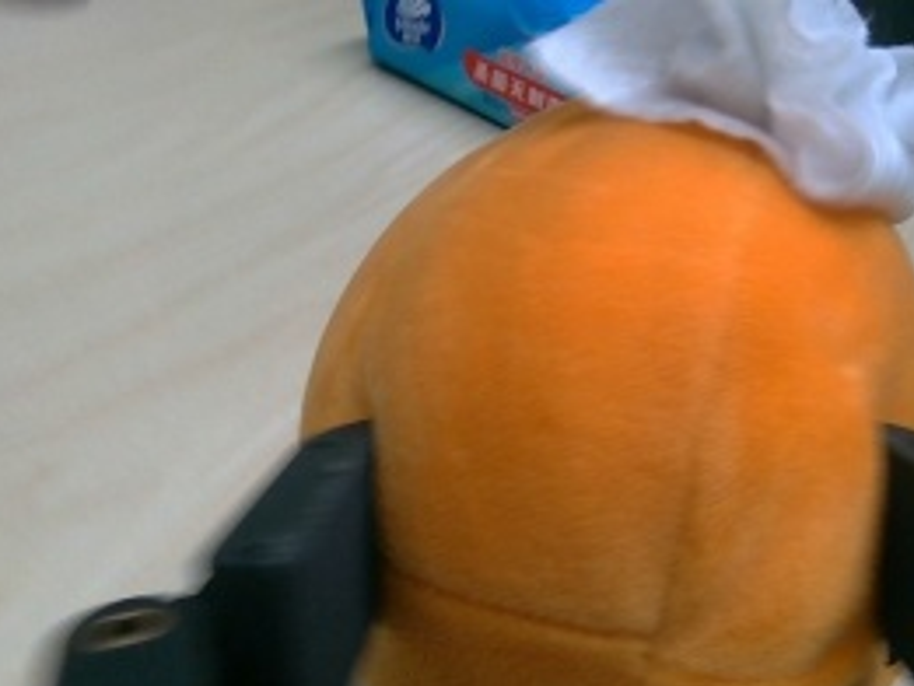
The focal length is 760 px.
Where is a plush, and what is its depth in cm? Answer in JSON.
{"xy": [625, 348], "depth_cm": 7.6}
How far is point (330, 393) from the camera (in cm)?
10.1
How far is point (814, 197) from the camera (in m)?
0.102
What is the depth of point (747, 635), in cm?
7.6
